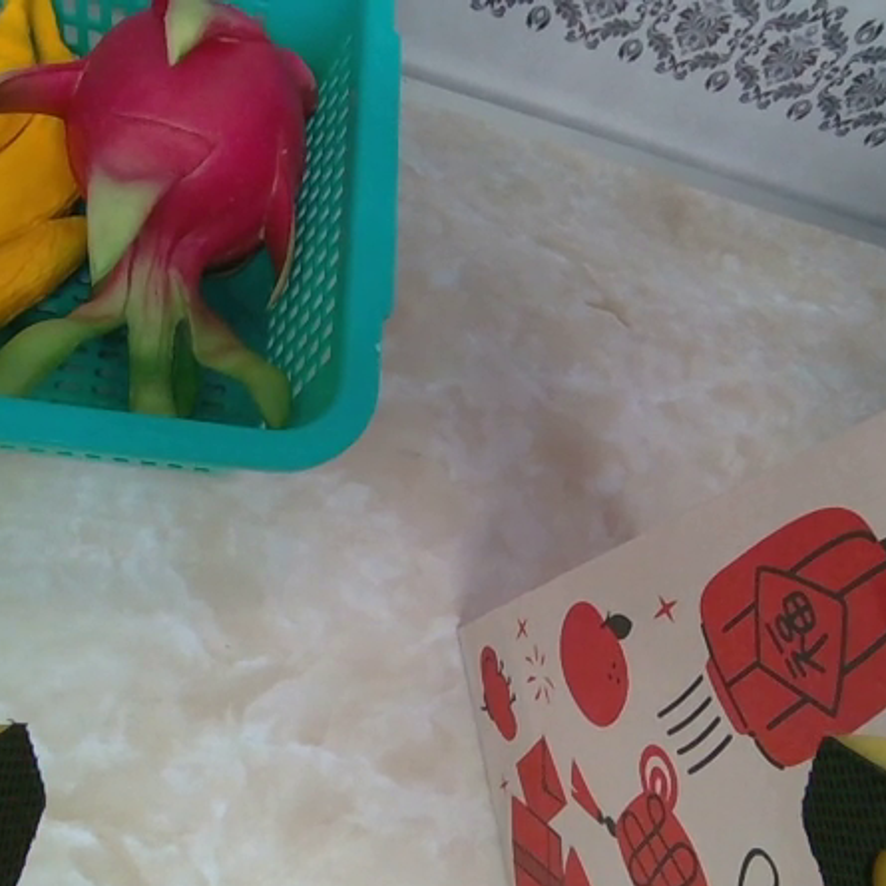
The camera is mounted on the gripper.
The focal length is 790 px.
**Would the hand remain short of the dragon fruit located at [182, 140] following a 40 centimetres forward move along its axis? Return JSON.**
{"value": false}

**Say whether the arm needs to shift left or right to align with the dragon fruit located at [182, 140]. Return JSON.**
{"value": "left"}

